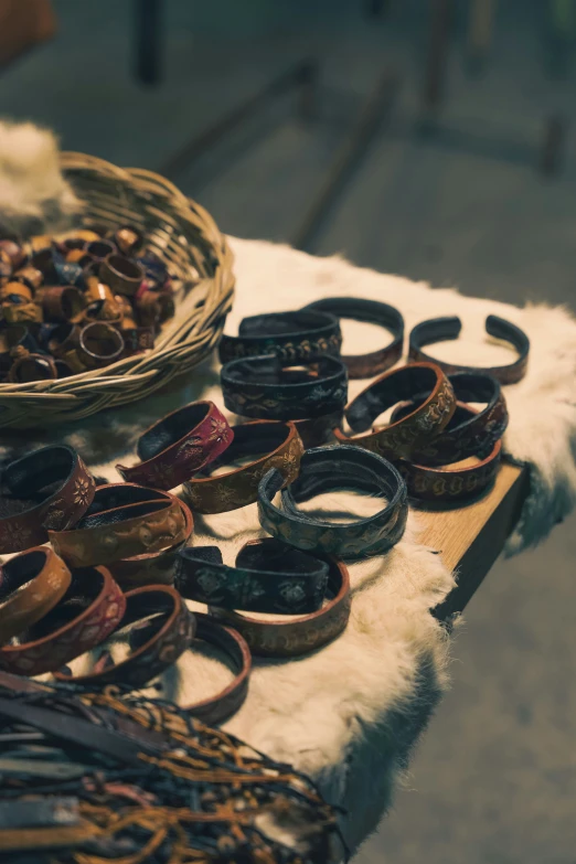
**What is the maximum extent of the leather cuff bracelet at (254, 578), in centimeters?**
6.2

**How far does the camera sit from the brown leather bracelet at (144, 639), in centimeters?**
64.7

**please estimate depth for the black leather bracelet at (331, 480)
Use centimeters.**
74.7

**Judging by the image, how wide do you think the black leather bracelet at (331, 480) is, in centimeters?**
6.6

